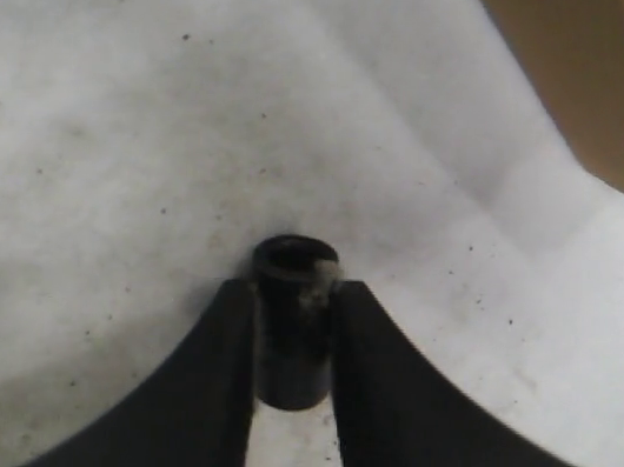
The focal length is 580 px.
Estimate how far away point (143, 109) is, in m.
0.102
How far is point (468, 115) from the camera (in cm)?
13.5
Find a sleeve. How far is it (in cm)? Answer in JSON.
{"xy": [294, 341], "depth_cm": 11.2}
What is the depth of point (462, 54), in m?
0.128
